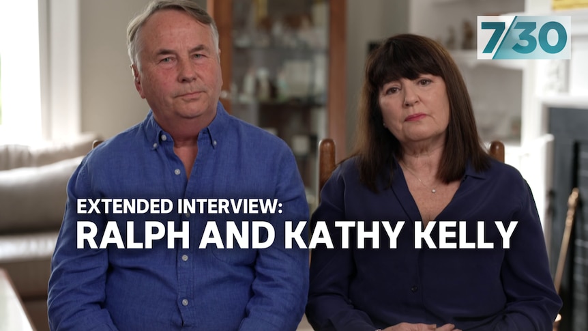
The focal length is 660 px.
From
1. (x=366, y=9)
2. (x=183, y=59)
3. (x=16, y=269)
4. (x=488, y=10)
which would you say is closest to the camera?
(x=183, y=59)

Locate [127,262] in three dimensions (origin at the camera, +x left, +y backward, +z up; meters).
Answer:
(0.34, -1.34, -0.20)

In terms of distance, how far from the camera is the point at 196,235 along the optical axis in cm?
135

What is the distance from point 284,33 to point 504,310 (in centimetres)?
274

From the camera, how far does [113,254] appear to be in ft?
4.45

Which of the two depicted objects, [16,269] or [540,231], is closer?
[540,231]

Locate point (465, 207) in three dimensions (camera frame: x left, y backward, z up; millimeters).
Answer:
(-360, -1395, -87)

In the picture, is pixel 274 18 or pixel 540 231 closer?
pixel 540 231

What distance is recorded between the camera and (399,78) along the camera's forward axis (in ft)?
4.59

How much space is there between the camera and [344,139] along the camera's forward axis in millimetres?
3797

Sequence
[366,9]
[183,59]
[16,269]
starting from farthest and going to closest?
[366,9] → [16,269] → [183,59]

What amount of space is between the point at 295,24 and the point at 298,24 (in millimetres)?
19

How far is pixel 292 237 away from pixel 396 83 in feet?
1.29

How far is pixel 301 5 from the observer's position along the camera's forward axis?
3850 mm

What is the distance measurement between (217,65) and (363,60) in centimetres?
284

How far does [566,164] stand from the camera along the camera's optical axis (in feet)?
9.23

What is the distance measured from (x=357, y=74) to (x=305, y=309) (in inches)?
111

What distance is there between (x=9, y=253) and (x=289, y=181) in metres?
1.86

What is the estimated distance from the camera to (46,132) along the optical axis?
367 centimetres

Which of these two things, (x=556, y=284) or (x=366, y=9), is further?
(x=366, y=9)

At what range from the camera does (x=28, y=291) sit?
2.75m

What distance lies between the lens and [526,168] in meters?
2.94

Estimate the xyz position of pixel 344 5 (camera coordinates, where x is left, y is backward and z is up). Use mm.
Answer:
(-279, -3693, 887)
